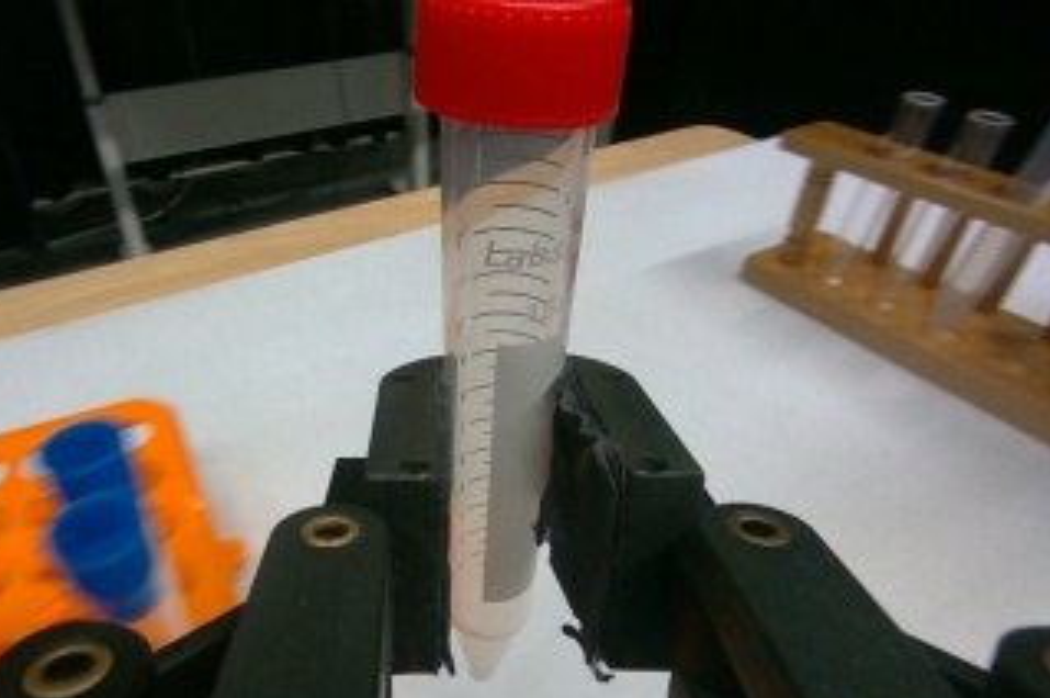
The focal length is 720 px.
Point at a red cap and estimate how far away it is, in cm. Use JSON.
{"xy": [518, 57], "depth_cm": 5.8}
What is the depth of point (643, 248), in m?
0.444
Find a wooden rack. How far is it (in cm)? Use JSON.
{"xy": [1048, 383], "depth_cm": 31.2}
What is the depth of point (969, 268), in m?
0.327
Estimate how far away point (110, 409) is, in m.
0.248
